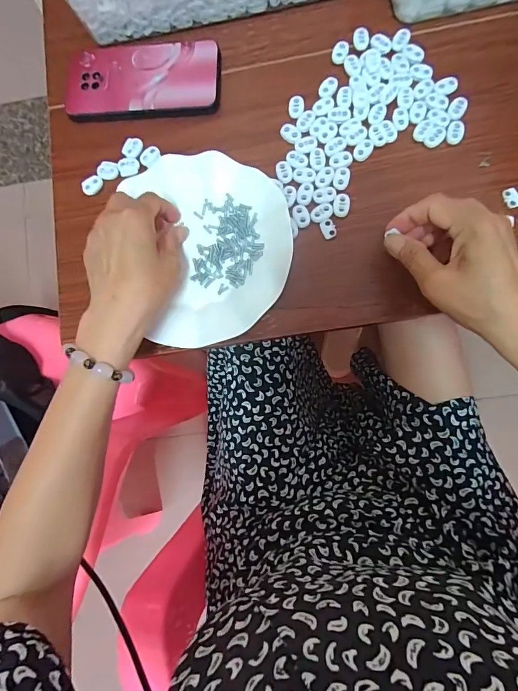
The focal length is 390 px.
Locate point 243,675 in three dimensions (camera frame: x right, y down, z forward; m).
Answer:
(-0.008, 0.168, 0.197)

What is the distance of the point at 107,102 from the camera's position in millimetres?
412

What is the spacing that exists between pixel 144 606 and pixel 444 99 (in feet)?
1.92

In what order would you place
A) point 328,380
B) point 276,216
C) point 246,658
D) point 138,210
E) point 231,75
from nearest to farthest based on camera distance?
point 246,658 → point 138,210 → point 276,216 → point 231,75 → point 328,380

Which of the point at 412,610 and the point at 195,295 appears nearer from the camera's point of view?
the point at 412,610

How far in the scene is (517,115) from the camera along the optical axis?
38.2 centimetres

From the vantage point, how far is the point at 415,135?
0.38 metres

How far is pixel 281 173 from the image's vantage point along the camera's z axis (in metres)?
0.38

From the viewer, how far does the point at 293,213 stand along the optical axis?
378 mm

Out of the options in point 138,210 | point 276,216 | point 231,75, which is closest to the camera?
point 138,210

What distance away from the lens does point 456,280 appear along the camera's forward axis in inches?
11.14

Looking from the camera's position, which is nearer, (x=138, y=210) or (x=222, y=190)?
(x=138, y=210)

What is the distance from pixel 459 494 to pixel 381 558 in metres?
0.14

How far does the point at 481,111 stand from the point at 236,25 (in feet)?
0.91

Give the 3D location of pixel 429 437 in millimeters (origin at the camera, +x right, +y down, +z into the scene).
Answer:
(189, 102, 428)

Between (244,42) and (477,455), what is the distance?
1.694 ft

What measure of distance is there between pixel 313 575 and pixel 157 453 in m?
0.69

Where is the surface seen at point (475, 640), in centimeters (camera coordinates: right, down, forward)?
(10.9, 14.9, 19.5)

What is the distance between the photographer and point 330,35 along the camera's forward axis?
40.4 centimetres

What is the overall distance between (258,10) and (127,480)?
2.733 feet

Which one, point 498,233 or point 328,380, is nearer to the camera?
point 498,233

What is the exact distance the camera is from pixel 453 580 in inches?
9.55

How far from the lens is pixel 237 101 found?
0.41m
